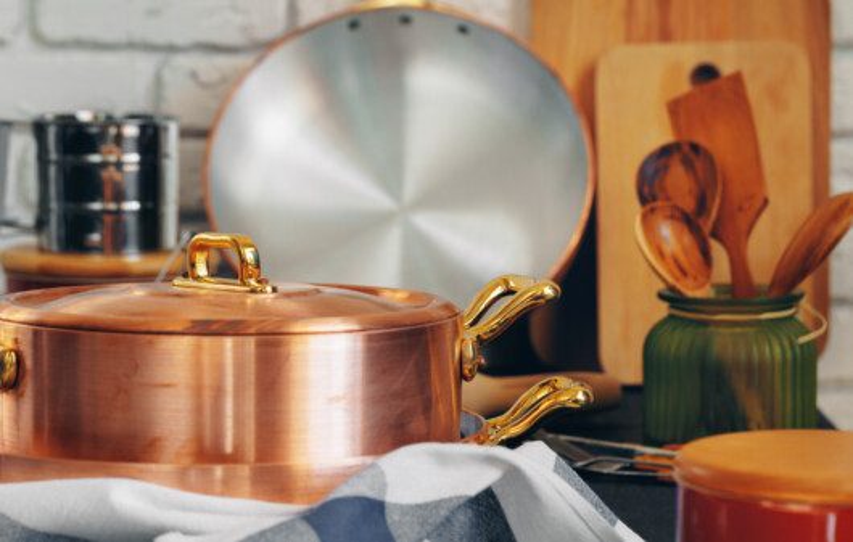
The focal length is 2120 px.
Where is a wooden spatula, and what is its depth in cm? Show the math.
Position in the image: (734, 163)
Edges: (712, 81), (754, 295)
Size in pixels = sqrt((754 - 712)^2 + (295 - 81)^2) = 218 px
True size: about 18.0 cm
Distance = focal length * true size / size in pixels = 2120 * 18.0 / 218 = 175.0 cm
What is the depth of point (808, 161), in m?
2.040
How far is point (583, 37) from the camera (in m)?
2.104
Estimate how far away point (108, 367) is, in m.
1.247
